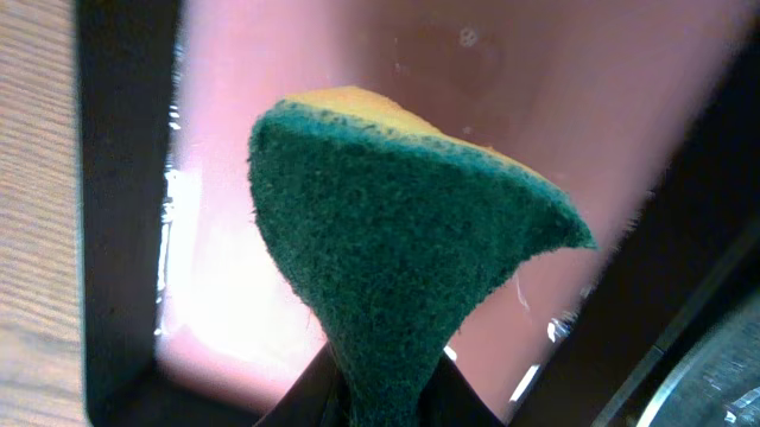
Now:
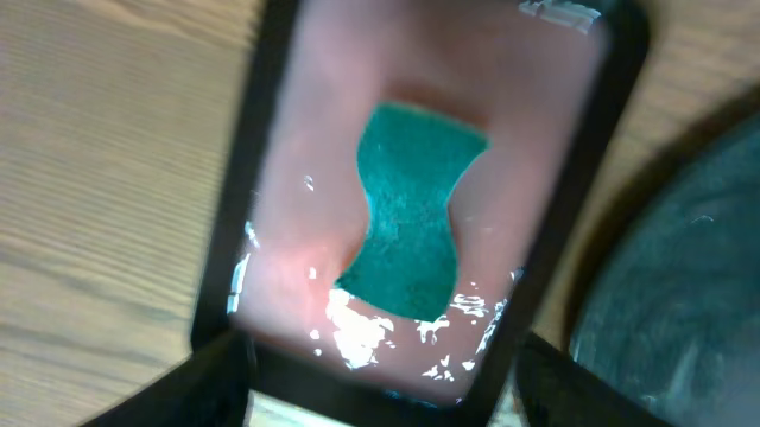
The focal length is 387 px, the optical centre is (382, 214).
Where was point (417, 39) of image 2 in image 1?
out of view
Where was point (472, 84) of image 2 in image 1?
[517, 27]
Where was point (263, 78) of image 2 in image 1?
[126, 20]
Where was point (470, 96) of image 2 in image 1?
[513, 50]
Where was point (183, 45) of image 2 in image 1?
out of view
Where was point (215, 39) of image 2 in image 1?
out of view
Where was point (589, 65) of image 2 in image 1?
out of view
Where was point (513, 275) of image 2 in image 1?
[555, 329]
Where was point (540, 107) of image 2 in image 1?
[639, 72]
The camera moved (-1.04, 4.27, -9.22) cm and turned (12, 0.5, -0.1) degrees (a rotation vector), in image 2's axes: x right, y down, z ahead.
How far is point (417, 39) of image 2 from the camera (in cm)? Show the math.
In image 1: out of view, so can't triangulate
Estimated depth ≈ 22.2 cm
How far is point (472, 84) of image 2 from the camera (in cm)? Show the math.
In image 1: (517, 27)
Lens distortion: small
Corrected for the turn = (517, 27) rotated by (-12, -0.5, 0.1) degrees = (504, 120)
Disparity in y = 120 - 84 = 36 px
Pixels from centre = 120 - 214 = -94 px
Depth = (focal length · move down - pixels from centre · move ahead) / disparity = (387 · 4.27 - (-94) · (-9.22)) / 36 = (1652.49 - 866.68) / 36 = 785.81 / 36 = 21.8 cm
